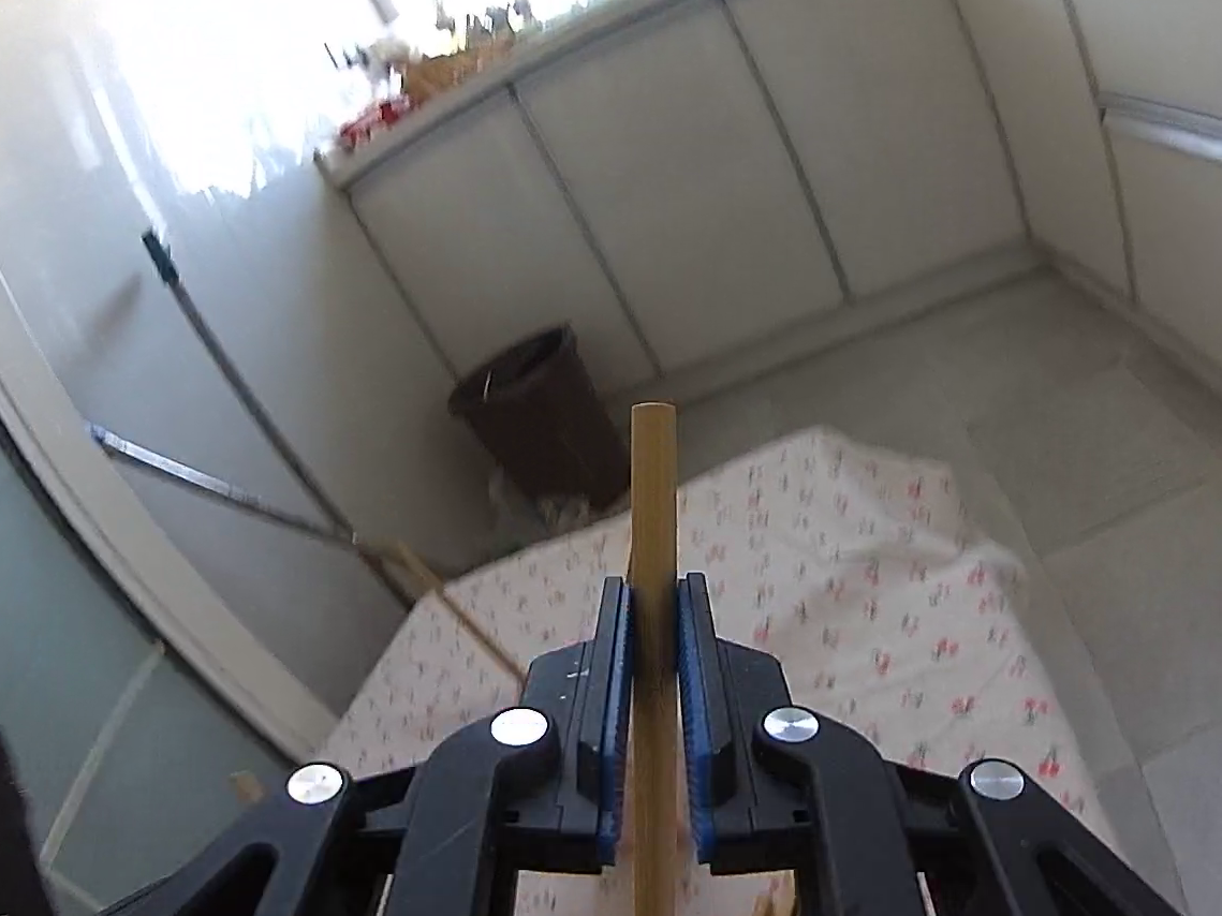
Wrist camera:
width of the dark waste bin	9 inches
camera depth of the dark waste bin	42 inches
